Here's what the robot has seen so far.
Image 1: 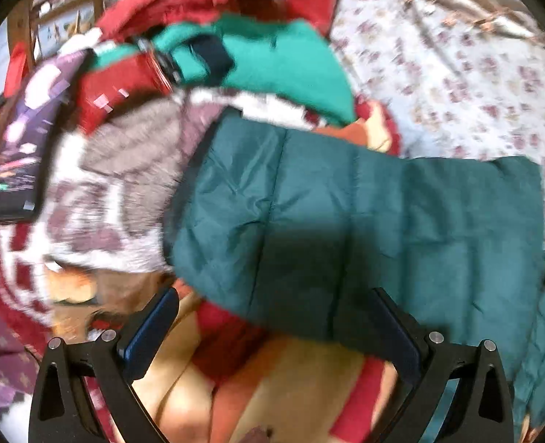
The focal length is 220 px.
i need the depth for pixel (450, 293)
About 8.8 cm.
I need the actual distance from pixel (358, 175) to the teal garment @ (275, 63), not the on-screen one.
About 14.6 cm.
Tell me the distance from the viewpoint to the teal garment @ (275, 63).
About 18.1 cm.
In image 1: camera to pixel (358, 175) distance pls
About 12.9 cm.
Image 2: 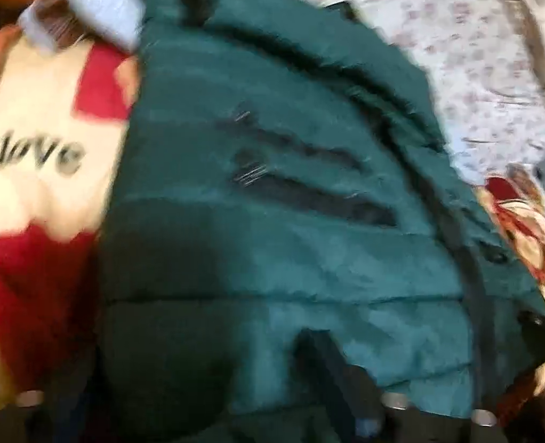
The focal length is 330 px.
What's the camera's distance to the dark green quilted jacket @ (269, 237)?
About 12.8 cm.
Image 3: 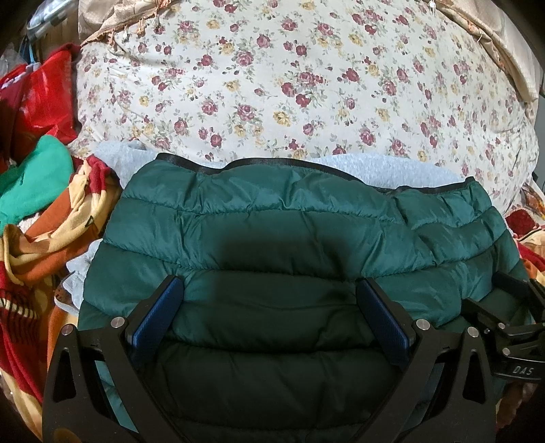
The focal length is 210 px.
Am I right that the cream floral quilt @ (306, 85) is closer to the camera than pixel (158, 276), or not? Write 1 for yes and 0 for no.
0
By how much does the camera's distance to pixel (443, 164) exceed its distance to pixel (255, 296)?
About 19.0 cm.
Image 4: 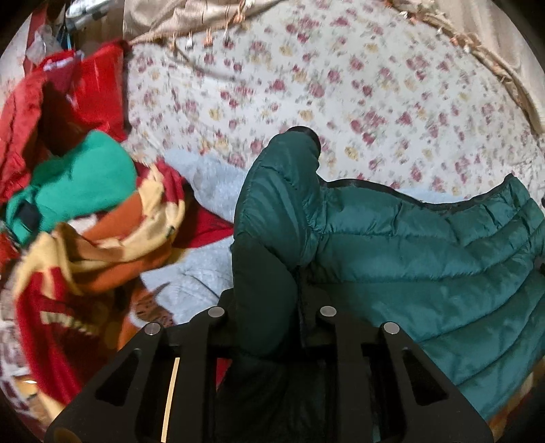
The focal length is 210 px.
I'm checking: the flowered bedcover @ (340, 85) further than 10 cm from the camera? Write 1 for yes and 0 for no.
1
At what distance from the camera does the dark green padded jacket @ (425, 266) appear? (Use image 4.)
About 13.1 cm.
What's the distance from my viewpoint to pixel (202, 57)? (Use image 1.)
About 13.1 cm.
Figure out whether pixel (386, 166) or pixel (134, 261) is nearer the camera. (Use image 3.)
Pixel (134, 261).
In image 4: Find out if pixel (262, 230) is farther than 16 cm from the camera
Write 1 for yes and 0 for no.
0
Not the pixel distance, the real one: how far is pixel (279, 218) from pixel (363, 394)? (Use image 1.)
About 14.1 cm.
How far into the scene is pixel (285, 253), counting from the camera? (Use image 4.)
About 11.4 cm.
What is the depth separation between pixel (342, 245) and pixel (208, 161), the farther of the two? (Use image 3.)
About 19.1 cm.
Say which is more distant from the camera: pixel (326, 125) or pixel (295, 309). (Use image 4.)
Pixel (326, 125).
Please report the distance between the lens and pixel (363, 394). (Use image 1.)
About 11.7 cm.
